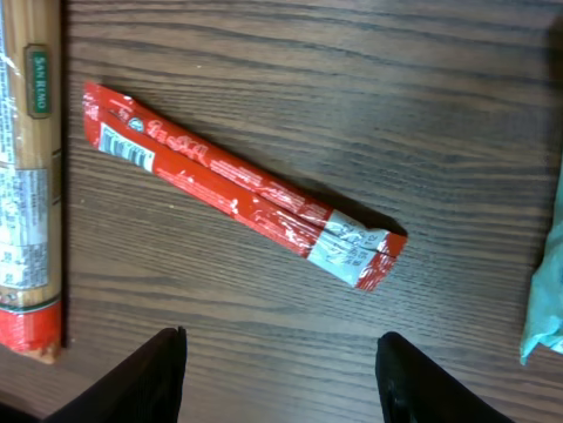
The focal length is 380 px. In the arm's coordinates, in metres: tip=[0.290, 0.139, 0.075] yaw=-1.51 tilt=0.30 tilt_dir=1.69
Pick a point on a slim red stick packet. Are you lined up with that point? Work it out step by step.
Slim red stick packet: at (352, 250)
Going straight down, the gripper lands at: (336, 220)
Offset right in the image ≈ 0.007 m
Offset up in the image ≈ -0.013 m
Image right, in the arm's axes = (cos(yaw), sin(yaw)) = (cos(-1.51), sin(-1.51)) = (0.061, -0.998)
Image up, in the arm's axes = (-sin(yaw), cos(yaw)) = (0.998, 0.061)
Move = offset right * image right + offset up * image up = 0.007 * (0.061, -0.998) + (-0.013) * (0.998, 0.061) = (-0.013, -0.008) m
Target = tip + move = (0.290, 0.139) + (-0.013, -0.008) = (0.277, 0.131) m
Length of the move = sqrt((-0.013)^2 + (-0.008)^2) = 0.015 m
Lined up (within 0.02 m)? 0.015 < 0.02, so yes
